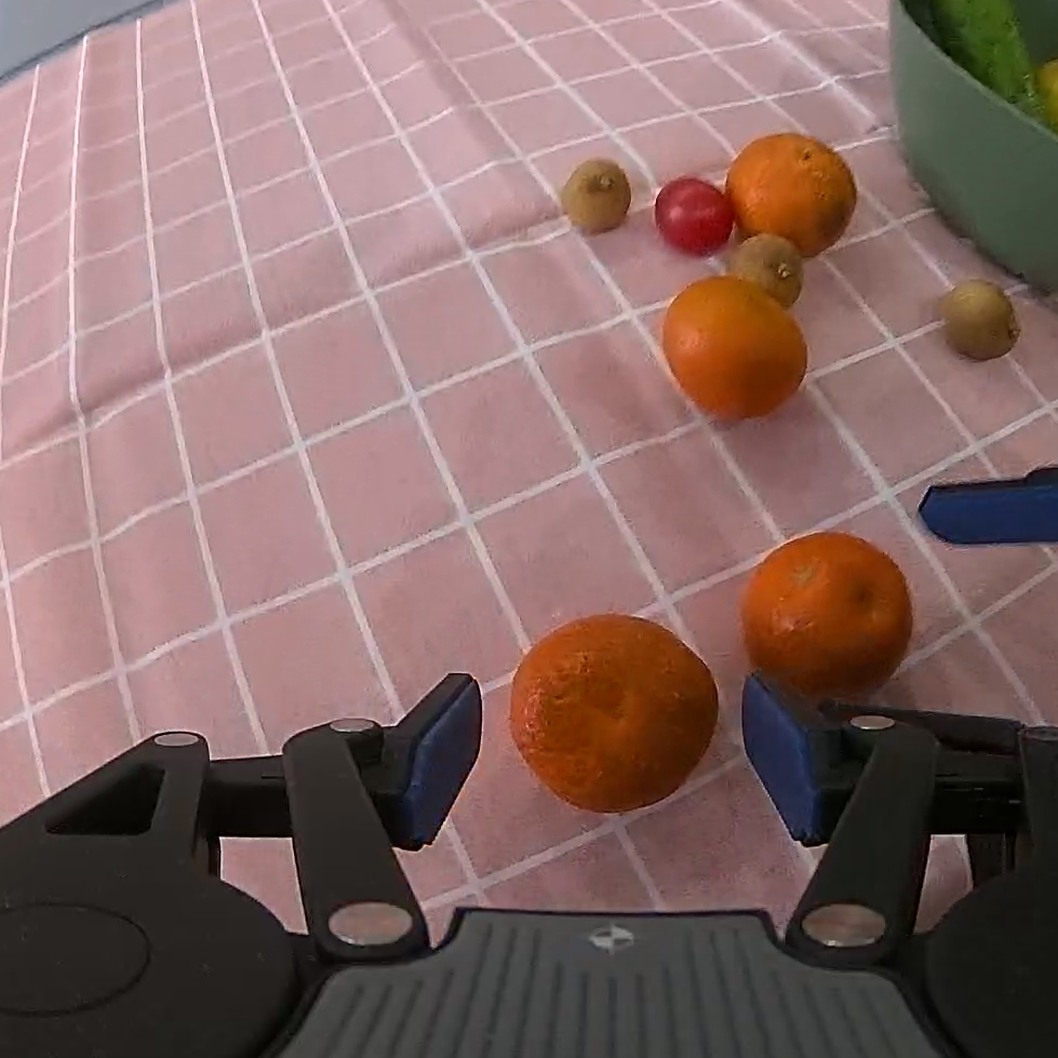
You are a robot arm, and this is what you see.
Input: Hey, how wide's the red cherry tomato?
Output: 2.8 cm
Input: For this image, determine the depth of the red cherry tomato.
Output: 26.2 cm
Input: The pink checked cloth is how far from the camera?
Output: 24.6 cm
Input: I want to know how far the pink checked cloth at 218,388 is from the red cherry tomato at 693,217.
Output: 17.0 cm
